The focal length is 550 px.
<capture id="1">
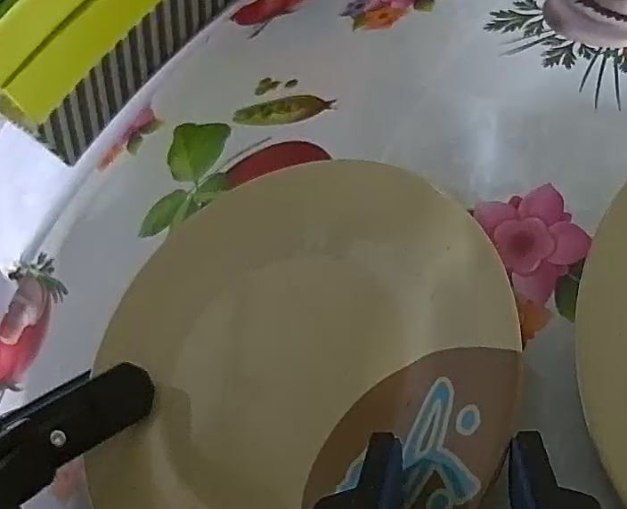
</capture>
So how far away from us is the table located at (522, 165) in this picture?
16.8 centimeters
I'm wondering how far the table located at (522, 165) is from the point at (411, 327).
6.9 centimeters
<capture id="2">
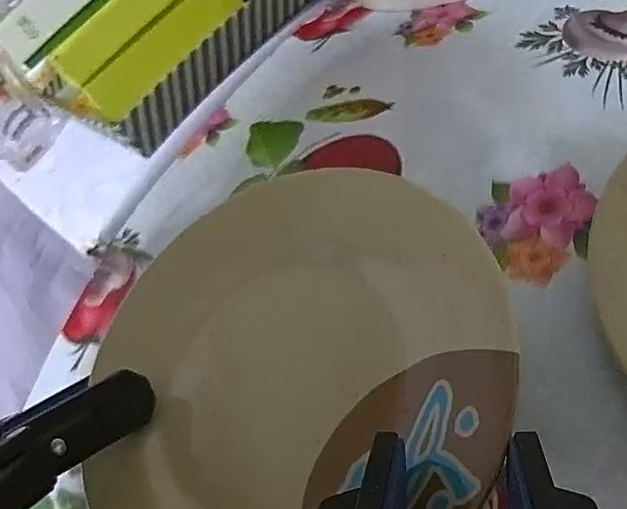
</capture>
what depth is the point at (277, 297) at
17.7 centimeters
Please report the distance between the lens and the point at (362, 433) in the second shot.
13.8 centimeters
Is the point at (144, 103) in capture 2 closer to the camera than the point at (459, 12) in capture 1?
no
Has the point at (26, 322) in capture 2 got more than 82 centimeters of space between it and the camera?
yes
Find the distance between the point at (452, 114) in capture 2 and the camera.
25.4 centimeters
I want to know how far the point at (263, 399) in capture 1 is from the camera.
16.0 centimeters
